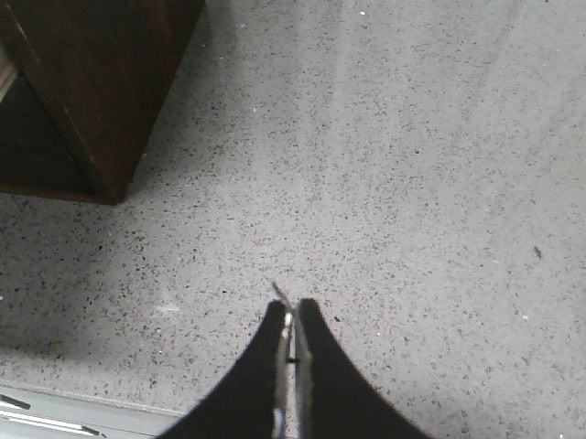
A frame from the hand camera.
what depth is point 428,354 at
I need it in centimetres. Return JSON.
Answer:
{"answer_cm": 26.4}
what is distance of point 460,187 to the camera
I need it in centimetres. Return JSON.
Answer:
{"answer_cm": 33.0}
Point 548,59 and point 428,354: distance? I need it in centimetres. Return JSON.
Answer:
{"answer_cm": 30.5}
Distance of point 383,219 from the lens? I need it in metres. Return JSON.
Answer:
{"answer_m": 0.315}
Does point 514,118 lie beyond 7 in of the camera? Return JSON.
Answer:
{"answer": true}
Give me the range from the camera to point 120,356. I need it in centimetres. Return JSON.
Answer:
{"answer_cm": 26.2}
